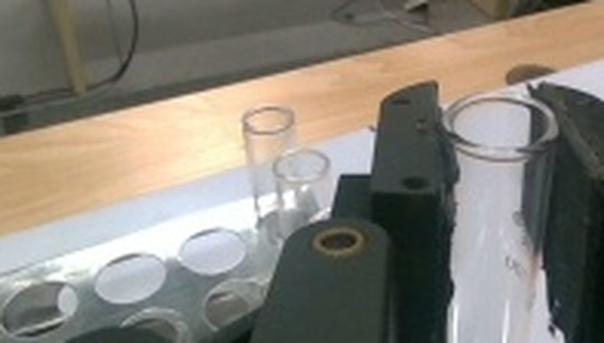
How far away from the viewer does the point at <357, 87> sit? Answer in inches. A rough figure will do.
I'd say 18 inches.
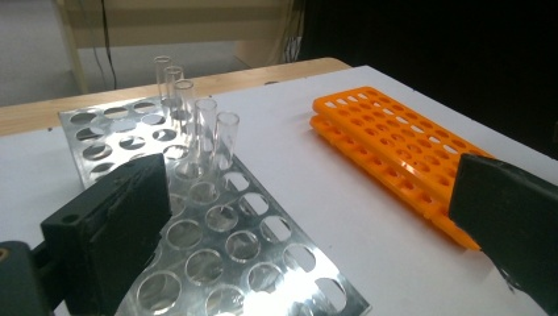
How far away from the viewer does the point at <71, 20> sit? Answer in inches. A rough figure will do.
I'd say 48 inches.
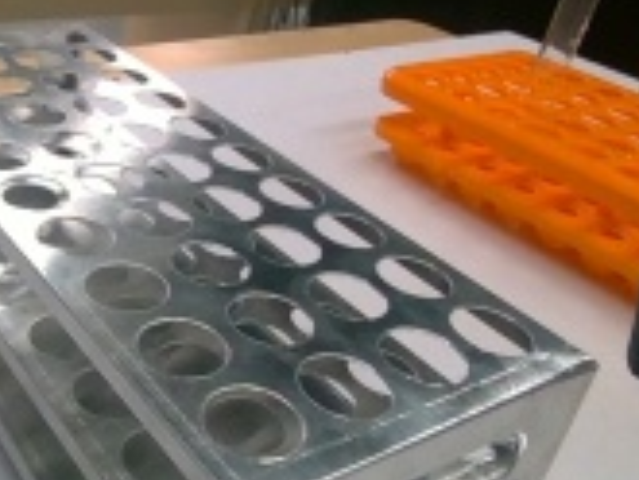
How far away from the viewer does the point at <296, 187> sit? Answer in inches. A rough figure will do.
I'd say 10 inches.
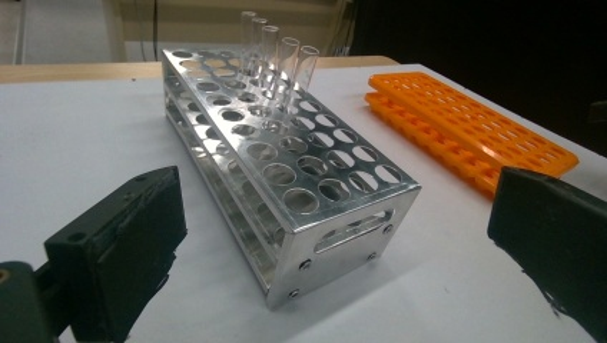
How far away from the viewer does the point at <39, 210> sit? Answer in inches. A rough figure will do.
I'd say 9 inches.
